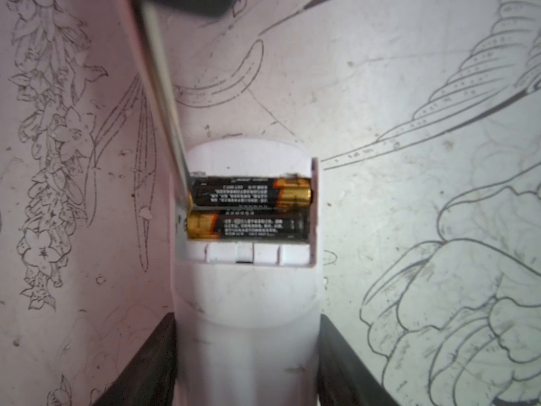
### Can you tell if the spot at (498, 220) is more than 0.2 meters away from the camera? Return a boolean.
False

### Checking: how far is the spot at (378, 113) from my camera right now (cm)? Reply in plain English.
From where the picture was taken, the spot at (378, 113) is about 9.5 centimeters away.

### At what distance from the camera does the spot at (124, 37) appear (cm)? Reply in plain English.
In this image, the depth of the spot at (124, 37) is roughly 8.9 centimeters.

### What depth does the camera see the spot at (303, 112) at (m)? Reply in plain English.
The spot at (303, 112) appears at a camera distance of 0.094 meters.

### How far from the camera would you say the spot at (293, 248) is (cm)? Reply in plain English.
From the lens, the spot at (293, 248) is about 8.2 centimeters away.

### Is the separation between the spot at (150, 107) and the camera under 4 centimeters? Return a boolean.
False

